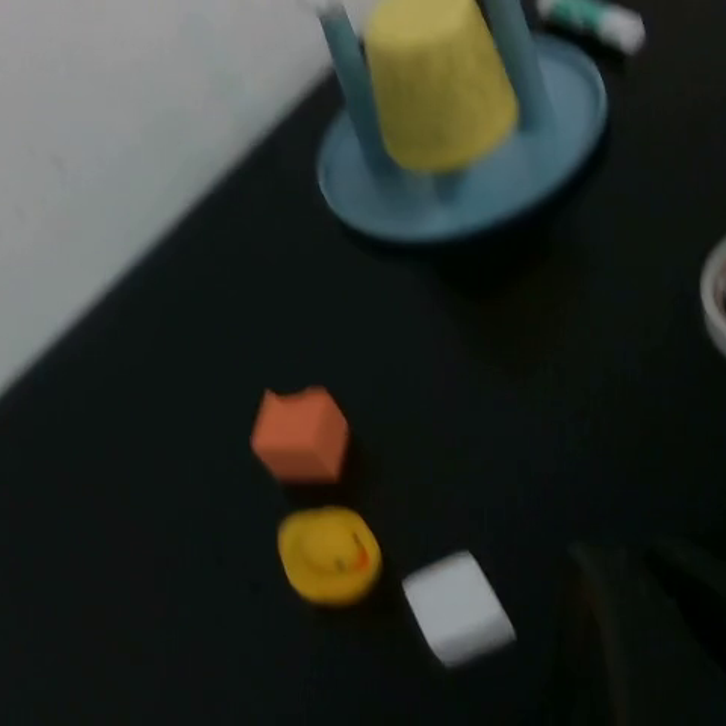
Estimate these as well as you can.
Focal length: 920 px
Q: the depth at the white cube?
(A) 4.4 inches (B) 2.3 inches (C) 8.4 inches (D) 16.2 inches
A: D
Q: Estimate the white cube's real width, not how big it looks in the image.
(A) 1.4 inches (B) 5.5 inches (C) 2.8 inches
A: A
